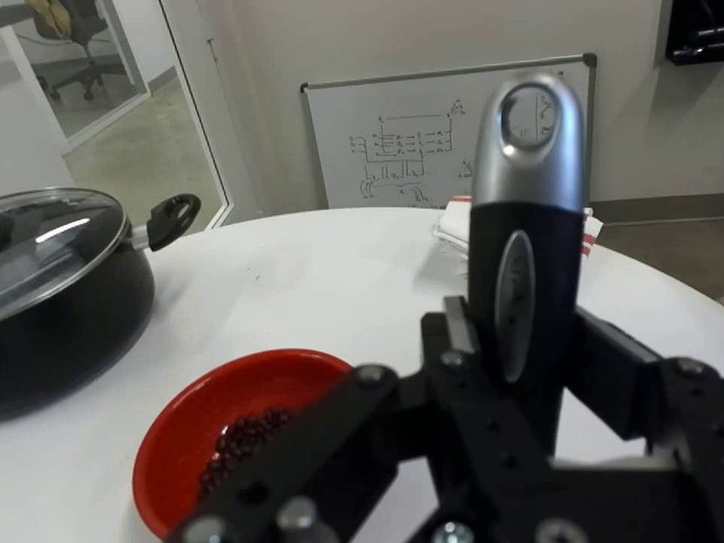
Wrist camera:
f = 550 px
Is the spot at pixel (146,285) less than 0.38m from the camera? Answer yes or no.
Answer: no
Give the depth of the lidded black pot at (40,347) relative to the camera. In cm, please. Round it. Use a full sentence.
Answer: The lidded black pot at (40,347) has a depth from the camera of 49cm.
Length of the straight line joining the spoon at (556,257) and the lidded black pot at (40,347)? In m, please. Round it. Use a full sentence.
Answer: A string stretched from the spoon at (556,257) to the lidded black pot at (40,347) would measure 0.48m.
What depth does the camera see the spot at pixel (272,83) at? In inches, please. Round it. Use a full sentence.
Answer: The camera is separated from the spot at pixel (272,83) by 75in.
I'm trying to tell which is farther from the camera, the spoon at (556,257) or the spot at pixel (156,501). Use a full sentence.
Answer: Between the spot at pixel (156,501) and the spoon at (556,257), the one that lies farther from the camera is the spot at pixel (156,501).
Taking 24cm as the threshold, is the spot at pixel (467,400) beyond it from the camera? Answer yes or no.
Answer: no
